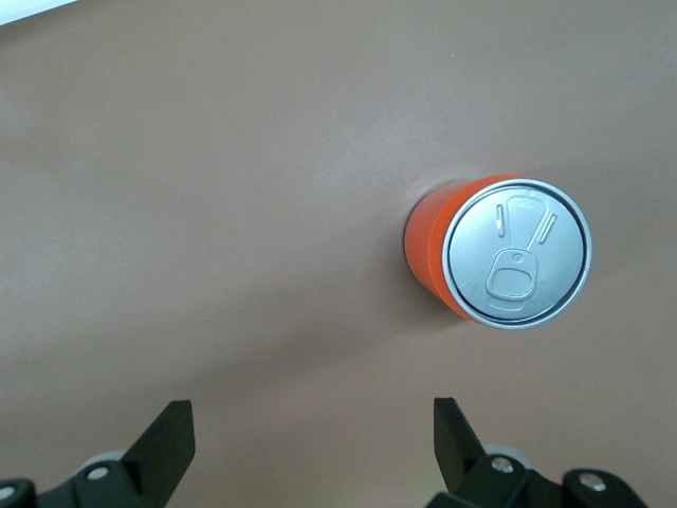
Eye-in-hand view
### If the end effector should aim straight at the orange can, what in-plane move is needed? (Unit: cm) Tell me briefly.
The move is 18.8 centimetres right and 3.9 centimetres up.

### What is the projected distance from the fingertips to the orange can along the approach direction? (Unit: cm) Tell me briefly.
Approx. 29.1 centimetres.

